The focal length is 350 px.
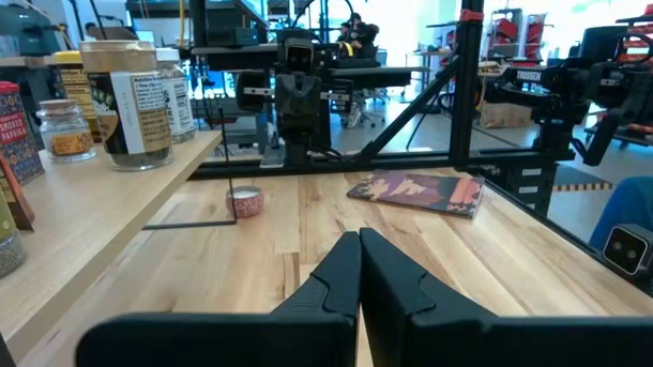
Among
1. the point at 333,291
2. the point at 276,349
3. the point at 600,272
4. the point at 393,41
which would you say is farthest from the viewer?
the point at 393,41

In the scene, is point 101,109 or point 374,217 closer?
point 101,109

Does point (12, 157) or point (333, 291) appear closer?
point (333, 291)

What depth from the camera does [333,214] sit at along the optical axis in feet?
1.90

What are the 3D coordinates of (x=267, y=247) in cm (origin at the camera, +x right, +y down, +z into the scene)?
(-8.2, 8.9, 48.1)

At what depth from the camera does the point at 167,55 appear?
0.43m

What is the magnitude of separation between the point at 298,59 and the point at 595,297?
515 mm

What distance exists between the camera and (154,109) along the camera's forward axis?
1.093 ft

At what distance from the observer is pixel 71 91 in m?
0.40

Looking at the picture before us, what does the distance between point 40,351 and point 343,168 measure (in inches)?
24.29

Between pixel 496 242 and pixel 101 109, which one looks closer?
pixel 101 109

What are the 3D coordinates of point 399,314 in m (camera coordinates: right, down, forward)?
(0.014, 0.025, 0.065)

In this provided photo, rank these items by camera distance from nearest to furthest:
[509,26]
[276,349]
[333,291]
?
[276,349], [333,291], [509,26]

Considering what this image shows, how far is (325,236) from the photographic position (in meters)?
0.51

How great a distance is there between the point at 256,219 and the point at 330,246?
154 mm

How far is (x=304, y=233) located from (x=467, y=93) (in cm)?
51.7

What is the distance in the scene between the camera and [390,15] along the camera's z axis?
15.339ft

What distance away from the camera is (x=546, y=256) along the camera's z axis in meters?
0.41

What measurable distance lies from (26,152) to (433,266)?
0.43 metres

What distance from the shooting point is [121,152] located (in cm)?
32.3

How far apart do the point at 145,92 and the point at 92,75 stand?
4.3cm

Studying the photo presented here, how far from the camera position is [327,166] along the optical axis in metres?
0.80

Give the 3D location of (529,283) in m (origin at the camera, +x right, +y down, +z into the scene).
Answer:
(0.219, 0.107, 0.368)
